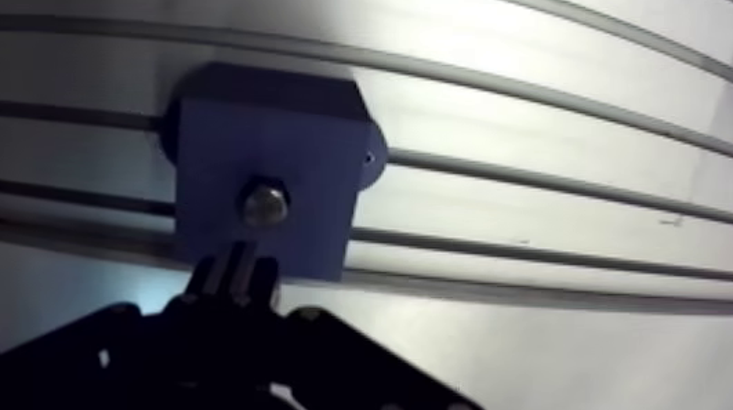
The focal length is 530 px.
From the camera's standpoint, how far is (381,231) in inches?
12.32

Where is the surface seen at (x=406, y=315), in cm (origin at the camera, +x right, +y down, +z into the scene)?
(2.5, 6.8, 32.2)

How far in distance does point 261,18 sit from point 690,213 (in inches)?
12.33

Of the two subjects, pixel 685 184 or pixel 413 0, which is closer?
pixel 413 0

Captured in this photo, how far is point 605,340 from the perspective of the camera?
354mm

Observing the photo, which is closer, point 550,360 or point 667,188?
point 667,188

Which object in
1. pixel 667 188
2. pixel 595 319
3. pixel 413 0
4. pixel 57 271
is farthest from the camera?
pixel 595 319

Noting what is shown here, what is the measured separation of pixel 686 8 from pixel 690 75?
4.2 centimetres

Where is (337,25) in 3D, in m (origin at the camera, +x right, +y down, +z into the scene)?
(-0.014, -0.088, 0.250)

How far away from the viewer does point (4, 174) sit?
0.857ft

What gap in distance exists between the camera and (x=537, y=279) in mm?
335

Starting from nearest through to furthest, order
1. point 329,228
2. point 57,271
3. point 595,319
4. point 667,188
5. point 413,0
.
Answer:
point 329,228, point 413,0, point 57,271, point 667,188, point 595,319

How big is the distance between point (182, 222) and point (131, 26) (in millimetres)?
113

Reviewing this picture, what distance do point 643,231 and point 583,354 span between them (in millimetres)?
101

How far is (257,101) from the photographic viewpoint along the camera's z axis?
0.203 meters

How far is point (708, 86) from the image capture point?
0.284 metres

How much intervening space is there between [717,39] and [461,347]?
0.866 feet

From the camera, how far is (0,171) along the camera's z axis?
26.0cm

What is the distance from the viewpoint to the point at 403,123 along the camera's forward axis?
10.92 inches

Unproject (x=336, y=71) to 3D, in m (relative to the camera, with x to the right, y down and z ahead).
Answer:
(-0.015, -0.068, 0.262)

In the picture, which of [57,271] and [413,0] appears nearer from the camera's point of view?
[413,0]

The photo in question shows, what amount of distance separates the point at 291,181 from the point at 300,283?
10.9 centimetres

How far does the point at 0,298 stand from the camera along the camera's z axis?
0.935 ft
